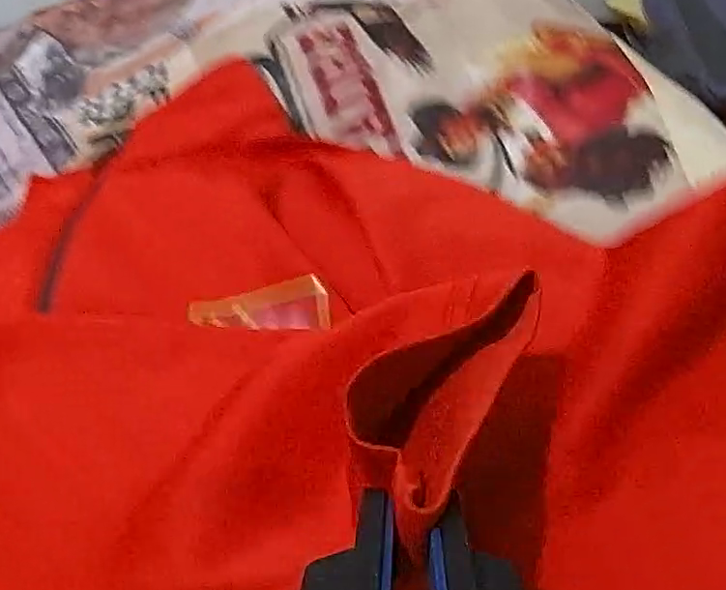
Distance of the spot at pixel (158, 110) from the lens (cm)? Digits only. 35.4
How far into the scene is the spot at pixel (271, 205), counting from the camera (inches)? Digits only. 10.6
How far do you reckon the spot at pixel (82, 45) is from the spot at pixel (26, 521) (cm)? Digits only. 49.1
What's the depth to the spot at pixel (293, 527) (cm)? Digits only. 15.8
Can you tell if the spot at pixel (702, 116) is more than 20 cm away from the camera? yes
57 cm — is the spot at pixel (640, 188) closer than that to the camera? yes
